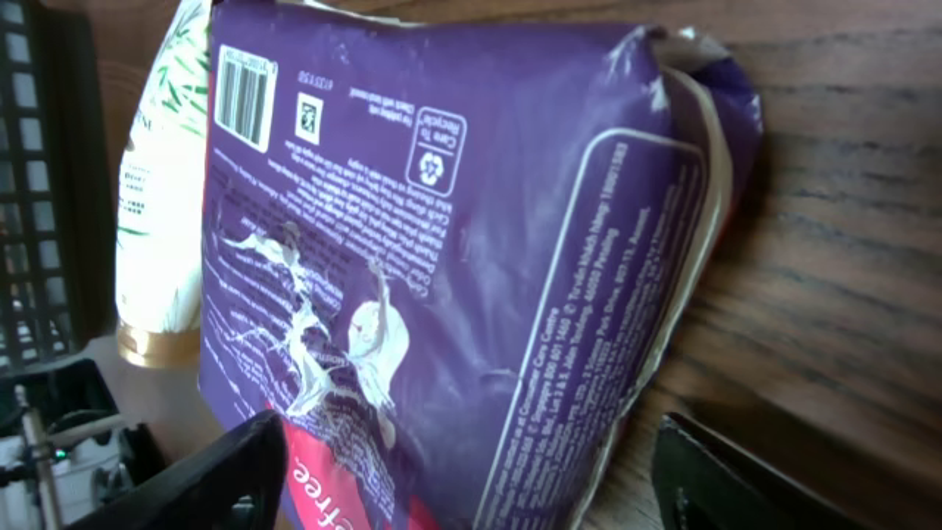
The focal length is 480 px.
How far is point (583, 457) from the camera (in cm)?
7.6
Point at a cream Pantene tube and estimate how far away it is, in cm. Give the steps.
Location: (158, 289)
Edge pixels: (155, 366), (168, 30)
Size in the image = sqrt((168 - 155)**2 + (366 - 30)**2) = 336 px
Real size ~ 19.1 cm
Distance = focal length * real size / size in the image = 480 * 19.1 / 336 = 27.3 cm
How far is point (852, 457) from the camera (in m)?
0.085
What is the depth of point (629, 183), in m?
0.058
